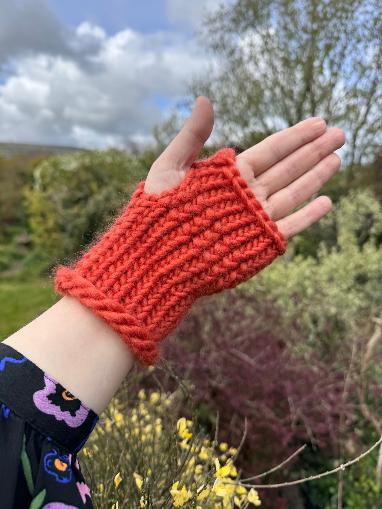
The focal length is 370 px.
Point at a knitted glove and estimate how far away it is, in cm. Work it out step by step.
Location: (173, 254)
Edge pixels: (94, 311), (253, 195)
Size in pixels = sqrt((253 - 94)^2 + (311 - 195)^2) = 197 px
Physical size: about 15.5 cm
Depth = focal length * physical size / size in pixels = 370 * 15.5 / 197 = 29.1 cm
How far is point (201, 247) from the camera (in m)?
0.290
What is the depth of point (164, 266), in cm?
28.4
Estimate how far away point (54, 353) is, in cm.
23.7
